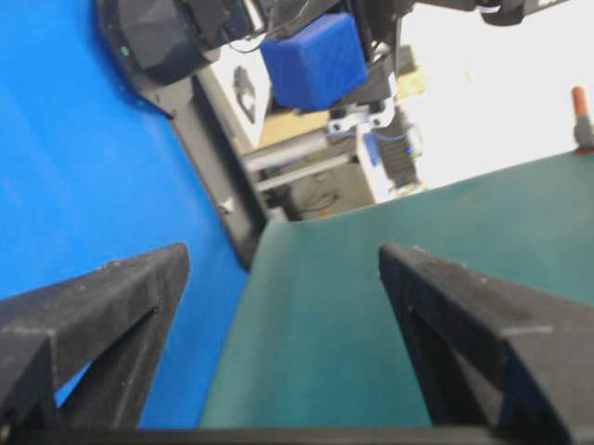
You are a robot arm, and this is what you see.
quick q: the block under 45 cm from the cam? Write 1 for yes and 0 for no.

1

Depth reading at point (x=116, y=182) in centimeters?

Maybe 64.2 cm.

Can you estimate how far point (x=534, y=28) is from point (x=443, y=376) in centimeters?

295.1 cm or so.

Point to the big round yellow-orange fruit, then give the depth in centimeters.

No big round yellow-orange fruit in view, so I can't say.

